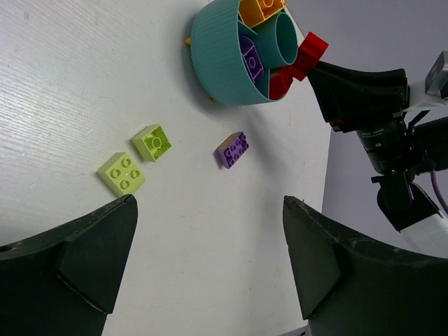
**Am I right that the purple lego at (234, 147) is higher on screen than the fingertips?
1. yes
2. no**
1

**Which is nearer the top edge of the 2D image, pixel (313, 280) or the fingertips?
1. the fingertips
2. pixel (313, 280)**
1

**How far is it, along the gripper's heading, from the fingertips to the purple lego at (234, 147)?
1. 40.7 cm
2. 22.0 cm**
2

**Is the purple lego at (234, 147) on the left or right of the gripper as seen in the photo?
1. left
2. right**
2

